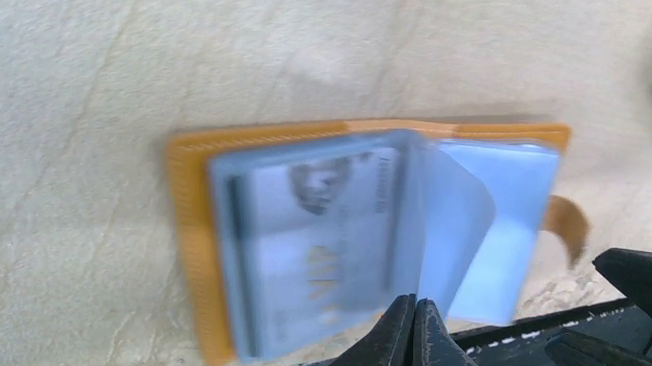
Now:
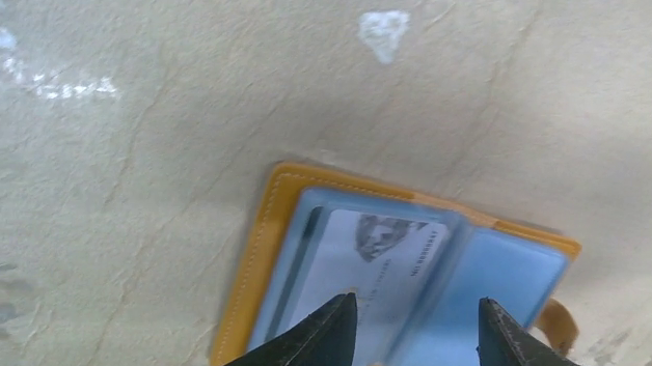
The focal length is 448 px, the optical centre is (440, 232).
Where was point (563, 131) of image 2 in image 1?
[502, 23]
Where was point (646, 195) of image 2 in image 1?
[606, 93]
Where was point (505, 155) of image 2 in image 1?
[438, 61]
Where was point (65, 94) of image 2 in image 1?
out of view
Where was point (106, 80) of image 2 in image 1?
out of view
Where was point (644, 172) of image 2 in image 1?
[601, 66]
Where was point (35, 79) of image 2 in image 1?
out of view
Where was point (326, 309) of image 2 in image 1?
on the gripper
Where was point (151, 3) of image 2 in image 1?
out of view
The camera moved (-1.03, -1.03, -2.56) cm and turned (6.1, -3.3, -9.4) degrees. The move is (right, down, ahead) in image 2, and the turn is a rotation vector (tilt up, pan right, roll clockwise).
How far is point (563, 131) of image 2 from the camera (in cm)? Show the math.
Same point in image 1: (502, 23)
Lens distortion: small
Corrected for the turn = (502, 23) rotated by (-6.1, 3.3, 9.4) degrees = (554, 91)
Disparity in y = 91 - 131 = -40 px
Pixels from centre = 91 - 232 = -141 px
Depth = (focal length * move down - pixels from centre * move ahead) / disparity = (448 * (-1.03) - (-141) * (-2.56)) / (-40) = (-461.44 - 360.96) / (-40) = -822.4 / (-40) = 20.6 cm
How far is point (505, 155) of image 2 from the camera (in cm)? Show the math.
Same point in image 1: (438, 61)
Lens distortion: small
Corrected for the turn = (438, 61) rotated by (-6.1, 3.3, 9.4) degrees = (487, 117)
Disparity in y = 117 - 155 = -38 px
Pixels from centre = 117 - 232 = -115 px
Depth = (focal length * move down - pixels from centre * move ahead) / disparity = (448 * (-1.03) - (-115) * (-2.56)) / (-38) = (-461.44 - 294.4) / (-38) = -755.84 / (-38) = 19.9 cm
